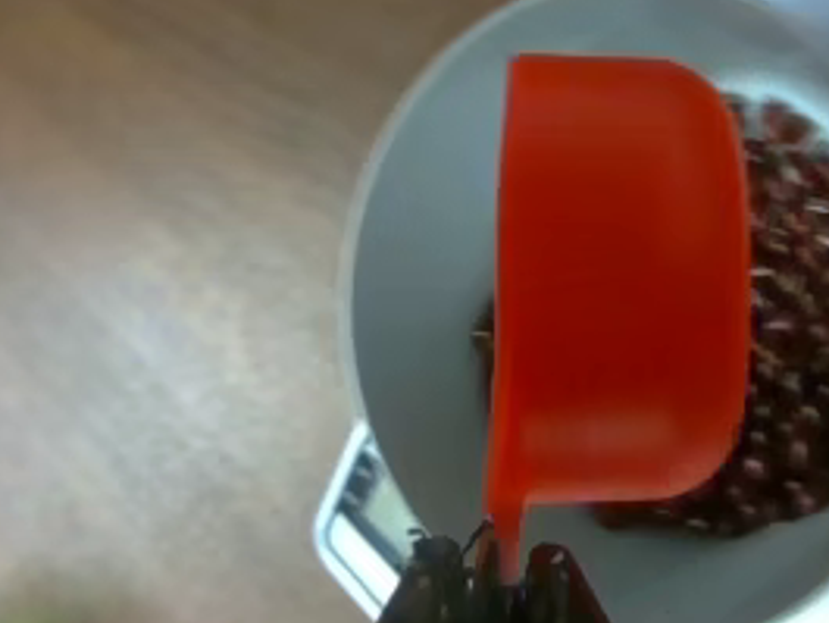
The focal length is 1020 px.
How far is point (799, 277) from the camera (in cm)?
20.0
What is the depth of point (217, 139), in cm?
36.8
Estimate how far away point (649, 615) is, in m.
0.186
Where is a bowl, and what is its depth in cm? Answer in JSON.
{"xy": [696, 590], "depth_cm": 18.9}
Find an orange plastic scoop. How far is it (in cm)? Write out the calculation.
Location: (620, 339)
Edge pixels: (616, 499), (630, 61)
Size in pixels = √((630 − 616)² + (499 − 61)²) = 438 px
Physical size ≈ 5.8 cm
Depth = focal length × physical size / size in pixels = 1020 × 5.8 / 438 = 13.5 cm
